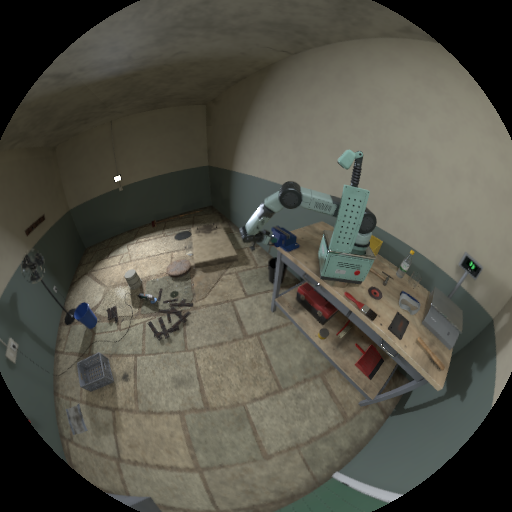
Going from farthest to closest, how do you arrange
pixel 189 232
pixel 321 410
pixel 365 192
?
pixel 189 232 → pixel 321 410 → pixel 365 192

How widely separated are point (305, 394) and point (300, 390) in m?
0.06

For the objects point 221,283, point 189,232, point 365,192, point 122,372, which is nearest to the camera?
point 365,192

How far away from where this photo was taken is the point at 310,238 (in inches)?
49.44

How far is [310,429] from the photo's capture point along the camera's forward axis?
2.540 ft

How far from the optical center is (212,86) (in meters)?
1.68

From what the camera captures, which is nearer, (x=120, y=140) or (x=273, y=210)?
(x=273, y=210)

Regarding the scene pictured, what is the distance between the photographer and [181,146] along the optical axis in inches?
120.25

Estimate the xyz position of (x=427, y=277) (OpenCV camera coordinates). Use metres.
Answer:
(1.225, 0.154, 0.757)

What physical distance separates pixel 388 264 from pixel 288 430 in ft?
4.92

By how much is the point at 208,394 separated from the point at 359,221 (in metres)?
1.59

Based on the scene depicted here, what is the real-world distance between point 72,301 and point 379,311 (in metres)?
3.80

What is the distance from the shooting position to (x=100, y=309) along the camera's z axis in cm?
155.2

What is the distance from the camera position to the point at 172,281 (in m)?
2.08

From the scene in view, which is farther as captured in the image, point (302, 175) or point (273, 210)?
point (302, 175)

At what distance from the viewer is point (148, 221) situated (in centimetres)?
355.7

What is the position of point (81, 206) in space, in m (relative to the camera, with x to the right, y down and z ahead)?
(-3.998, -1.134, 2.269)

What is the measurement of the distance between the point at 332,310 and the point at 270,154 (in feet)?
5.97

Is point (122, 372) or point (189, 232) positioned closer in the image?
point (122, 372)

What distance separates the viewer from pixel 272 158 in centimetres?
178.8

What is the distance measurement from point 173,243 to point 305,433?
3238 mm

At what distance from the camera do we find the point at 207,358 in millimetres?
1314

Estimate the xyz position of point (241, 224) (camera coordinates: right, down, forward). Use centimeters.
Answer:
(-27.1, -58.9, 312.3)
